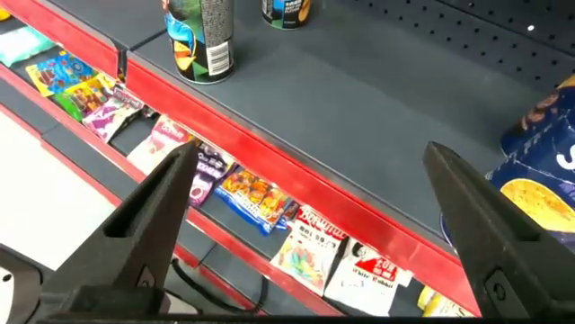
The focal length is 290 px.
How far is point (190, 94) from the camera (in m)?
0.319
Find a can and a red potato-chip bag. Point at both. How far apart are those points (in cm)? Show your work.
Can: pixel (199, 18), depth ≈ 26.2 cm
Red potato-chip bag: pixel (304, 257), depth ≈ 63.6 cm
Difference across the image ≈ 35.8 cm
Depth difference = 63.6 - 26.2 = 37.4 cm
Straight-line distance = √(difference across the image² + depth difference²) = √(35.8² + 37.4²) = 51.8 cm
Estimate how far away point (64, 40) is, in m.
0.385
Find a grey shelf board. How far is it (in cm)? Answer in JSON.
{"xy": [352, 91], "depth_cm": 34.7}
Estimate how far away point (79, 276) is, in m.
0.066
